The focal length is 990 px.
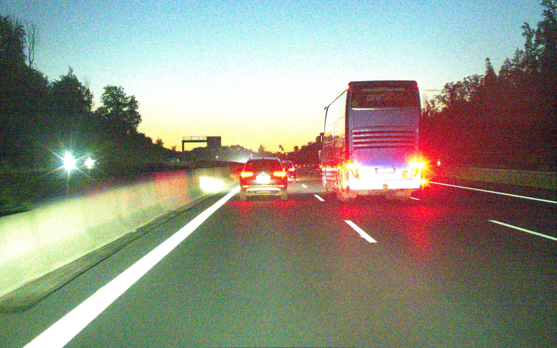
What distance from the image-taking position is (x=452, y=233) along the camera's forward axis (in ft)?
65.7

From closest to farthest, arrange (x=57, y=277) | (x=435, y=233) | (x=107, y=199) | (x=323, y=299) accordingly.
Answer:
(x=323, y=299), (x=57, y=277), (x=107, y=199), (x=435, y=233)

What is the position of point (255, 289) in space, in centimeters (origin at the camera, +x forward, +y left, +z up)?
(1153, 25, -138)

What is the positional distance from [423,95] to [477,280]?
19.1 m

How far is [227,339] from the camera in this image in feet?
27.8

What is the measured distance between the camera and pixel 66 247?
14481 mm

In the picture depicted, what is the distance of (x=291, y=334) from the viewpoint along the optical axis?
8.88 metres

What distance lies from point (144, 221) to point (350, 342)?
46.6 feet

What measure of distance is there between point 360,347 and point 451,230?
1325 centimetres

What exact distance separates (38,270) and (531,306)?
240 inches

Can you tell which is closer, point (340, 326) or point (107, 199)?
point (340, 326)

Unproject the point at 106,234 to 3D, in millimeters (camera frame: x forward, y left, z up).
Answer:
(17465, 2991, -1122)

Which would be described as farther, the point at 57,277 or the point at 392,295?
the point at 57,277

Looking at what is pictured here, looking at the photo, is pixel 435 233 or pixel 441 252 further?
pixel 435 233

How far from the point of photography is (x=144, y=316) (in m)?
9.59

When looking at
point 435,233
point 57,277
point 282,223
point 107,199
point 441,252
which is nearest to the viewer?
point 57,277

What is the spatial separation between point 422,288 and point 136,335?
4270 millimetres

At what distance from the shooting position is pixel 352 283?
12215 millimetres

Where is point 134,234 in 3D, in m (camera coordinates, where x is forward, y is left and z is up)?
(20.26, 2.89, -1.30)

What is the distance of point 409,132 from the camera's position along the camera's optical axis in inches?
1222

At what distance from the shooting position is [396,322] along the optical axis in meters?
9.33

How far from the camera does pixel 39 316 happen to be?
9.58 meters

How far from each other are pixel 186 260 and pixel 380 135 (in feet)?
55.9
